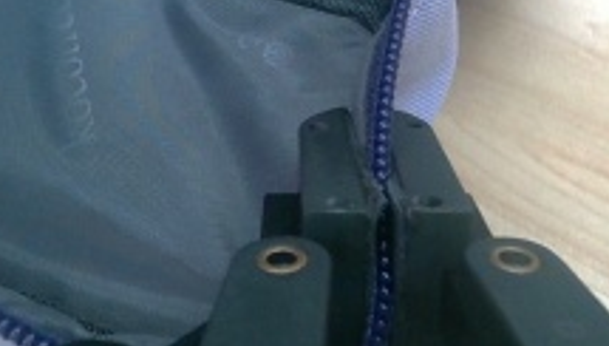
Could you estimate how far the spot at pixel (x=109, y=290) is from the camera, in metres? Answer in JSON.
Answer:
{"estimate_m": 0.110}
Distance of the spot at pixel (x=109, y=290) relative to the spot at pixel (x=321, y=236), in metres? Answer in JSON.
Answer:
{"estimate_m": 0.050}
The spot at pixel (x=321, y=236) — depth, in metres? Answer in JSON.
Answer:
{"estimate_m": 0.079}
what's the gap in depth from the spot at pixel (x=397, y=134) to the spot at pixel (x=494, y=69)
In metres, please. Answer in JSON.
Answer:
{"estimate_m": 0.070}
